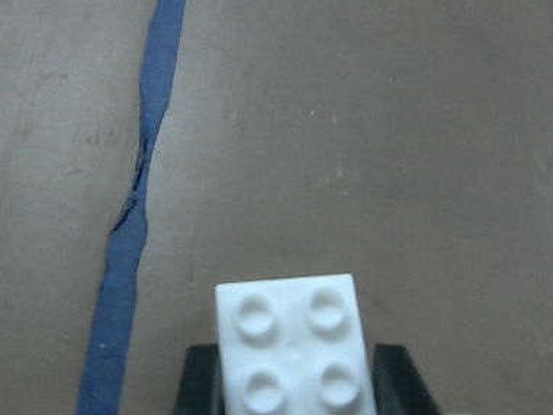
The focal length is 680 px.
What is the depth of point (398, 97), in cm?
19.9
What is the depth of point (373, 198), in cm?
18.5
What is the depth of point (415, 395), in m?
0.13
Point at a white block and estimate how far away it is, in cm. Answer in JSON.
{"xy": [291, 333], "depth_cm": 14.8}
